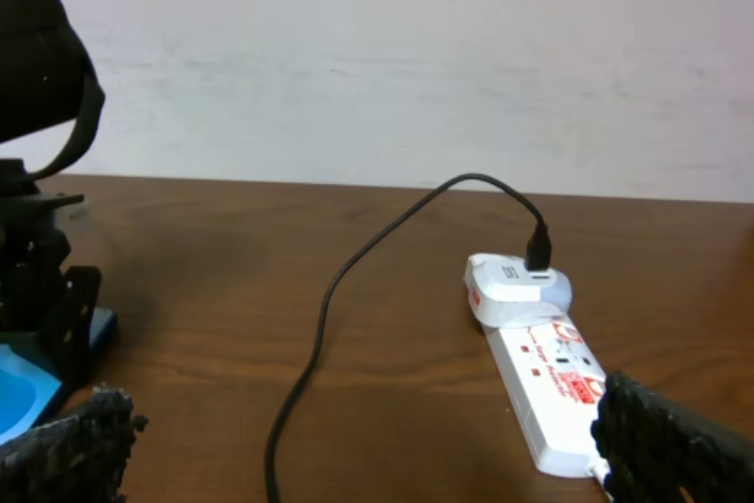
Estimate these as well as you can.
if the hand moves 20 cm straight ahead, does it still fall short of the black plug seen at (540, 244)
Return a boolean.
True
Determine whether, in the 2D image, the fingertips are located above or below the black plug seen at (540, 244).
Below
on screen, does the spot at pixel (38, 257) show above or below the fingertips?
Above
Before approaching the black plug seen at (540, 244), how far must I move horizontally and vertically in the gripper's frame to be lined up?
Right: 133 mm and down: 58 mm
